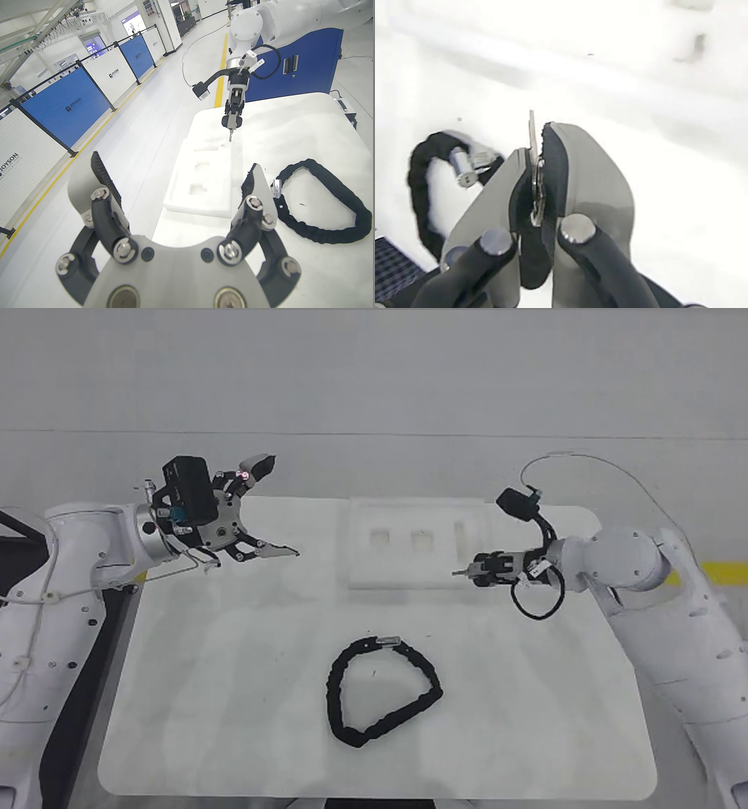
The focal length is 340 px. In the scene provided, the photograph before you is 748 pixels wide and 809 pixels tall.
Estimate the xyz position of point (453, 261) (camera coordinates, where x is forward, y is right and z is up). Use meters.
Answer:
(0.080, -0.026, -0.026)

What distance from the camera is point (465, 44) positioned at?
24.8cm

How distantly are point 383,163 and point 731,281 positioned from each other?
452 millimetres

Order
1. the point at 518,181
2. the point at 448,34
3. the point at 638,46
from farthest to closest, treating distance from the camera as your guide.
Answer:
the point at 448,34
the point at 638,46
the point at 518,181

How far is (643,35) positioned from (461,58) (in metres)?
0.195

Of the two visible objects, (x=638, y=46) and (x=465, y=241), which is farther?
(x=638, y=46)

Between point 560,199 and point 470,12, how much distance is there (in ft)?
0.640

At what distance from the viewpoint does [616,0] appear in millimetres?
185

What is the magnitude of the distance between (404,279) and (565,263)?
964 mm

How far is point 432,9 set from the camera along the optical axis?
25.9 cm

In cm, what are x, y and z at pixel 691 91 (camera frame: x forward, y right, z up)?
(17.6, 6.8, 3.3)

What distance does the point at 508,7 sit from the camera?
0.731 feet

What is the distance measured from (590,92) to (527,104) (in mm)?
63

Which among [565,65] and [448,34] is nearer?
[565,65]

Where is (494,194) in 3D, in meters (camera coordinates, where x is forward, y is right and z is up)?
(0.102, -0.021, -0.012)

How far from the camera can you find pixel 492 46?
0.234 meters

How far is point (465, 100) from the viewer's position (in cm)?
33.3

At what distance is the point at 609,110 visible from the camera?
249 mm

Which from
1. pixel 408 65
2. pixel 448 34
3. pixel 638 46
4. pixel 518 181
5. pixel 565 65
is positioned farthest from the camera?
pixel 408 65

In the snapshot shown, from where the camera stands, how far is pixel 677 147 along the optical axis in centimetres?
23.0

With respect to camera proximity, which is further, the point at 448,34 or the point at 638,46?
the point at 448,34

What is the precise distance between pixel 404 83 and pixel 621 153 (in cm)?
27.1

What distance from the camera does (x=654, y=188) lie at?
25.0cm
